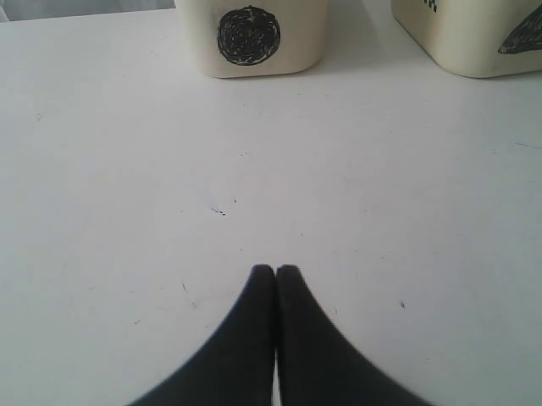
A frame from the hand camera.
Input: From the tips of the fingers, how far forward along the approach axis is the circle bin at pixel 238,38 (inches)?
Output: 14.3 inches
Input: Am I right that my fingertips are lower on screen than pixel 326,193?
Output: yes
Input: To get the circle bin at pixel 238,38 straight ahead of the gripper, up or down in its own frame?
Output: up
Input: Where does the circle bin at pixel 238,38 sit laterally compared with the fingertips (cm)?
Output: left 3.5 centimetres
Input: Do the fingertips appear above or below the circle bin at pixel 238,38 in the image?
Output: below
